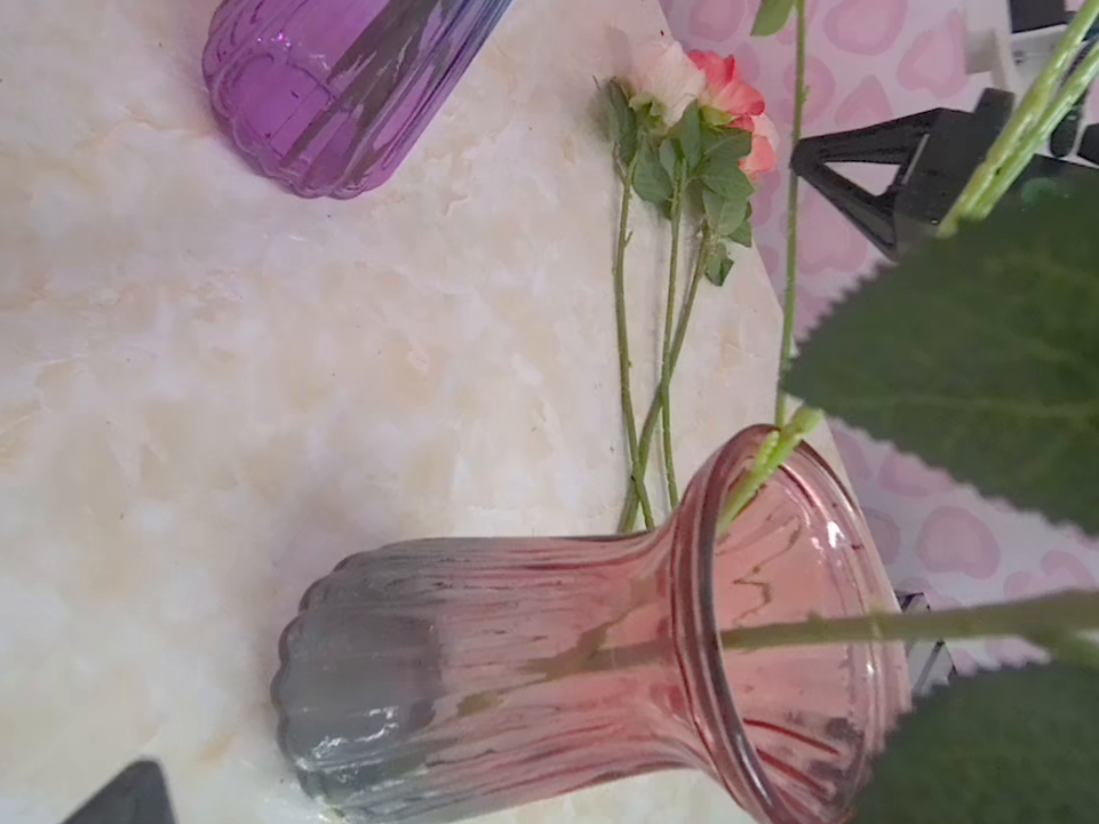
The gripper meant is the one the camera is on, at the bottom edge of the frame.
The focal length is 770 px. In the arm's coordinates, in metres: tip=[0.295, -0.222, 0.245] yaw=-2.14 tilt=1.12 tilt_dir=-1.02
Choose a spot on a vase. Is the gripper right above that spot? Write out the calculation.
Vase: at (347, 37)
Going straight down, the gripper lands at: (34, 804)
Gap right in the image ≈ 0.026 m
Gap up in the image ≈ 0.269 m
Image right, in the arm's axes = (cos(yaw), sin(yaw)) = (cos(-2.14), sin(-2.14)) = (-0.539, -0.842)
Image up, in the arm's axes = (-sin(yaw), cos(yaw)) = (0.842, -0.539)
Move = gap right × image right + gap up × image up = 0.026 × (-0.539, -0.842) + 0.269 × (0.842, -0.539) = (0.212, -0.167) m
Target = tip + move = (0.295, -0.222) + (0.212, -0.167) = (0.507, -0.389) m
Length of the move = √(0.212² + (-0.167)²) = 0.270 m
Lined up (within 0.02 m)? 0.270 ≥ 0.02, so no
